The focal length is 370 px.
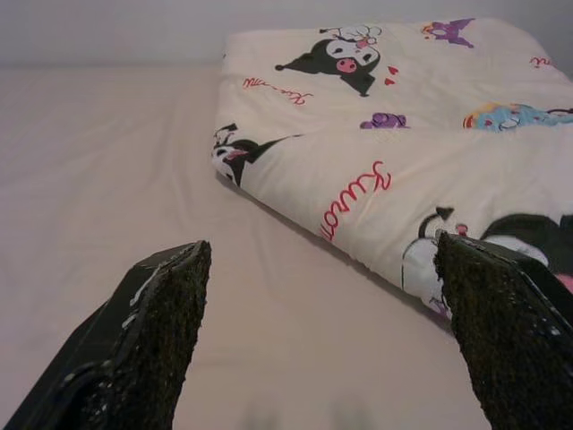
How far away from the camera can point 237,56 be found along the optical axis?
0.802 metres

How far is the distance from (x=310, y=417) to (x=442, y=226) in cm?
22.2

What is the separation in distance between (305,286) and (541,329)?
37.1 centimetres

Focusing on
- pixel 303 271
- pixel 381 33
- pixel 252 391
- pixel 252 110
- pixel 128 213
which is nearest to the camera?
pixel 252 391

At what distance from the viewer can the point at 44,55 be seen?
0.933m

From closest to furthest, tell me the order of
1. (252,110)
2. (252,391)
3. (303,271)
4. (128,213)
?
1. (252,391)
2. (303,271)
3. (128,213)
4. (252,110)

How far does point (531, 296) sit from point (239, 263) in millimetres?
405

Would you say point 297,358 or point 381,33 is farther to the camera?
point 381,33

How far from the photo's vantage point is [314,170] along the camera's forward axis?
0.440 m

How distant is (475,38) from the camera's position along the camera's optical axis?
762 mm

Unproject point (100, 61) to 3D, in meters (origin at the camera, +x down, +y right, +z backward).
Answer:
(-0.398, -0.487, -0.938)

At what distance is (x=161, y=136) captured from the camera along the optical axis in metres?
0.693

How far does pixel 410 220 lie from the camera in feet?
1.237

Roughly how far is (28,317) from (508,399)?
50.3 centimetres

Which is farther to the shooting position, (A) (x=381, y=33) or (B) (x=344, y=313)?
(A) (x=381, y=33)

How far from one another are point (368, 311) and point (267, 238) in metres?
0.159

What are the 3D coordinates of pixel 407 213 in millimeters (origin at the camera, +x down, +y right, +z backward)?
(-1, 125, -382)

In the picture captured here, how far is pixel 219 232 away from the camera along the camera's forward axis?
0.495 meters

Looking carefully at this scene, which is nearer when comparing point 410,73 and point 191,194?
point 191,194

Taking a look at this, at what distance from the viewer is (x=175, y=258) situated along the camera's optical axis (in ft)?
0.287

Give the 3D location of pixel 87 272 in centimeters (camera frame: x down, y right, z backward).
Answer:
(7.4, -25.7, -46.2)

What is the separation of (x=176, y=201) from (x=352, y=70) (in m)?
0.434

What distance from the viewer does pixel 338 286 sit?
1.387ft
